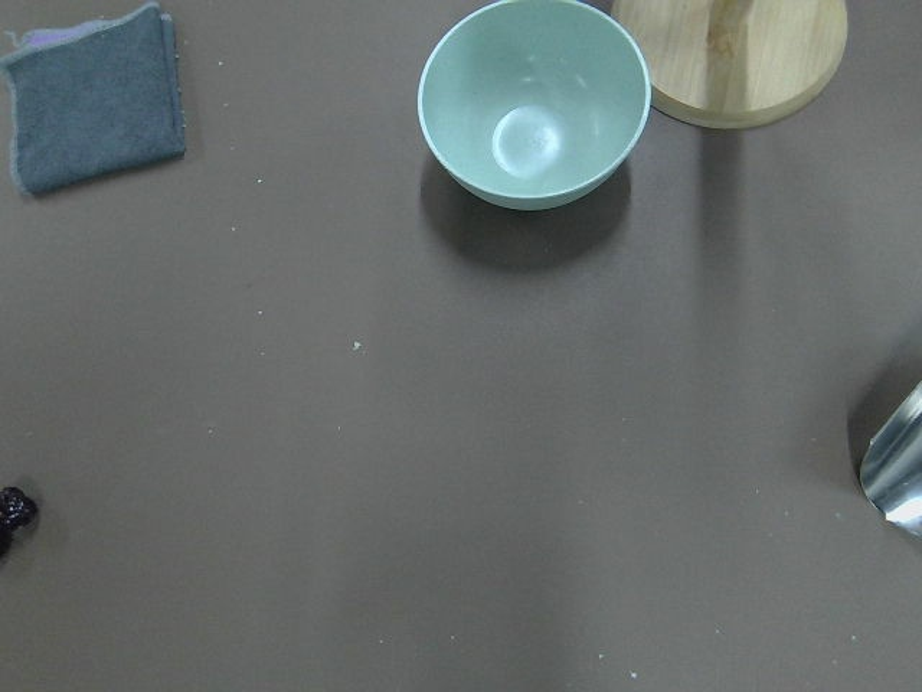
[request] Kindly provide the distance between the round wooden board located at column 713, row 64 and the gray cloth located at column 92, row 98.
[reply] Approximately 42.9 cm.
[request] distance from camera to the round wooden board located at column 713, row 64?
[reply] The camera is 42.6 cm from the round wooden board located at column 713, row 64.
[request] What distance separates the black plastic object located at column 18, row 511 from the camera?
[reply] The black plastic object located at column 18, row 511 sits about 40.8 cm away.
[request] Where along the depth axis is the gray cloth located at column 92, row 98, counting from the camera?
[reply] Maybe 47.7 cm.
